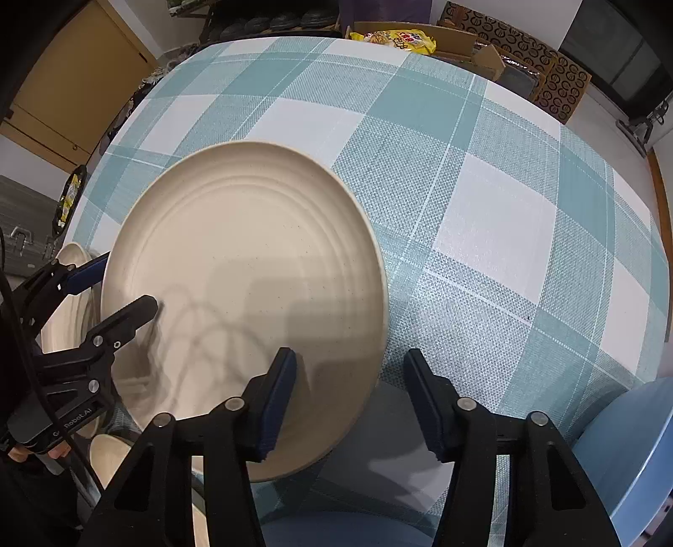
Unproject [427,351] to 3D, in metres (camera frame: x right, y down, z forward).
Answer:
(0.042, 0.032, 0.129)

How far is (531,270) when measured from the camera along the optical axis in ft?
0.420

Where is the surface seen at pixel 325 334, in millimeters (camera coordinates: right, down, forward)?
(-12, 22, 128)

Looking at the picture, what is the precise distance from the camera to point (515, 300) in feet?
0.418

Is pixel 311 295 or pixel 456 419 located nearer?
pixel 456 419

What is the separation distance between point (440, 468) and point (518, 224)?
155 mm

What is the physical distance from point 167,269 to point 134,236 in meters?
0.039

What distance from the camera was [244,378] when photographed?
0.135 meters

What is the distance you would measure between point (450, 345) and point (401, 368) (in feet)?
0.096

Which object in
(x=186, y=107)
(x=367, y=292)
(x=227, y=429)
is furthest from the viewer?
(x=186, y=107)

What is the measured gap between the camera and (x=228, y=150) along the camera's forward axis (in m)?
0.127

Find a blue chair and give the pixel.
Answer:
(623, 459)

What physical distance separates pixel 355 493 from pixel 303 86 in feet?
0.964

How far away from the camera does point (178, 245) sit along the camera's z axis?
0.145 meters

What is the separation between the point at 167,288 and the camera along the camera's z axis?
14.6cm

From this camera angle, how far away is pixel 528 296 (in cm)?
12.7

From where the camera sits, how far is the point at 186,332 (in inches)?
5.58

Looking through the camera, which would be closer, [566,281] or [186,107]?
[566,281]
